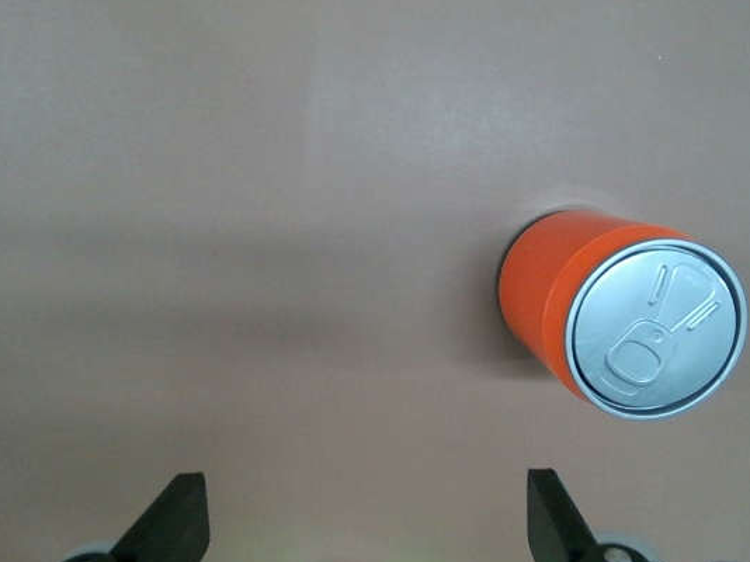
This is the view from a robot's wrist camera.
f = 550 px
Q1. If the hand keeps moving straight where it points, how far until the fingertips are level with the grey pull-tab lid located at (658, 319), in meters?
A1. Approx. 0.299 meters.

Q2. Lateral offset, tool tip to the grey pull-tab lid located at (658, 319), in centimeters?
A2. 23.2 centimeters right.

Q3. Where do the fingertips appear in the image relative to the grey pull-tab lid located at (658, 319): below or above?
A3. Below.

